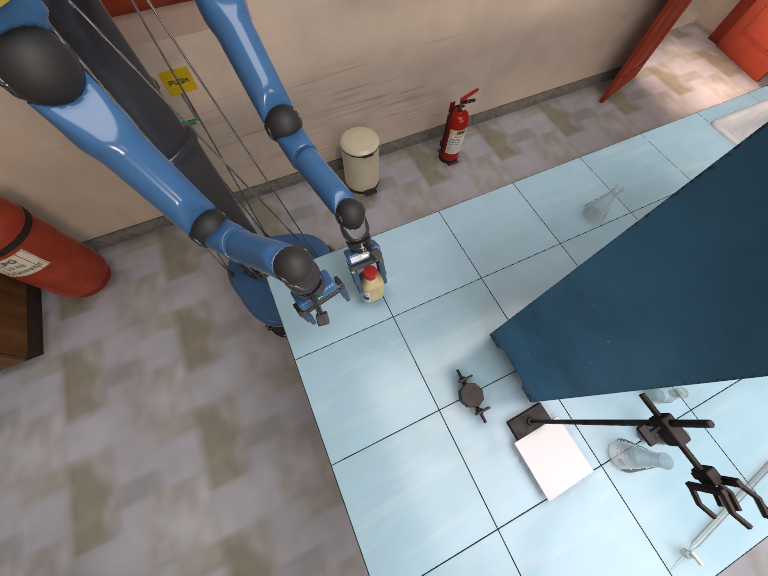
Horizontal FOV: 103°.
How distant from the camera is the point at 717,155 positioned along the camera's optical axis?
4.199 ft

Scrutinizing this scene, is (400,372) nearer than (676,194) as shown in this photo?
No

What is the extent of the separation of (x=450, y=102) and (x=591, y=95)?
158.0 centimetres

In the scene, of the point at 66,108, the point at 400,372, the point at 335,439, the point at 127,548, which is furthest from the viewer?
the point at 127,548

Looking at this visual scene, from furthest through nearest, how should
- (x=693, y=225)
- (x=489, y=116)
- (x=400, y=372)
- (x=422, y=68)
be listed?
(x=489, y=116) → (x=422, y=68) → (x=400, y=372) → (x=693, y=225)

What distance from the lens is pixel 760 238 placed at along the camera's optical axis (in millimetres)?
308

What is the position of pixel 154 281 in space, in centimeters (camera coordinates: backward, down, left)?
(-194.4, -4.1, 144.5)

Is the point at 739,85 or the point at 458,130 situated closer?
the point at 458,130

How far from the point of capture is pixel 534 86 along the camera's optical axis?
2.47 meters

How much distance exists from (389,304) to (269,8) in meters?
1.42

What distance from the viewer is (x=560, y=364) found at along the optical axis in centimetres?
68.7

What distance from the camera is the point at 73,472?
5.035ft

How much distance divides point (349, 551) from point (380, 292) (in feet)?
4.30

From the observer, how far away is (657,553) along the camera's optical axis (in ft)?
2.48

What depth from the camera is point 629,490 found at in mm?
807

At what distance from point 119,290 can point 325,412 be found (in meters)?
1.84

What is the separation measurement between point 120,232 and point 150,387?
1031 millimetres

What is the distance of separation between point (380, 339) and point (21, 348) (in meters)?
2.05

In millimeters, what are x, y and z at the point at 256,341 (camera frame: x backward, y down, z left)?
(-1807, 313, 746)

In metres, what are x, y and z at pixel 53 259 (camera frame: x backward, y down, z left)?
(-1.592, -0.147, 1.704)

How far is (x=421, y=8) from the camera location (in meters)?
1.61

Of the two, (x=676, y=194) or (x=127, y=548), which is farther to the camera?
(x=127, y=548)

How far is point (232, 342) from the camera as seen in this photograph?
5.913 feet
